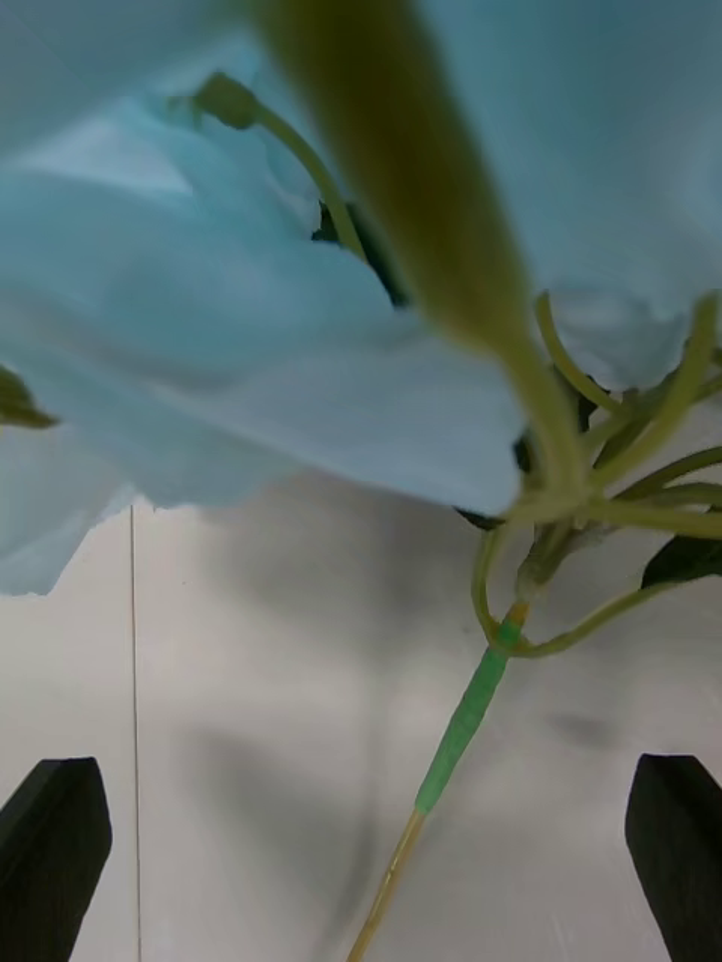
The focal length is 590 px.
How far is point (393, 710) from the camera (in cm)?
11.9
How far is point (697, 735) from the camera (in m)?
0.107
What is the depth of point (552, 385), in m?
0.092
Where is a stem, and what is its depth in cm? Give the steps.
Location: (542, 308)
Edges: (535, 303), (600, 406)
Size in the image = sqrt((600 - 535)**2 + (406 - 303)**2) = 122 px
Actual size ~ 1.9 cm
Depth = focal length * actual size / size in the image = 590 * 1.9 / 122 = 9.2 cm
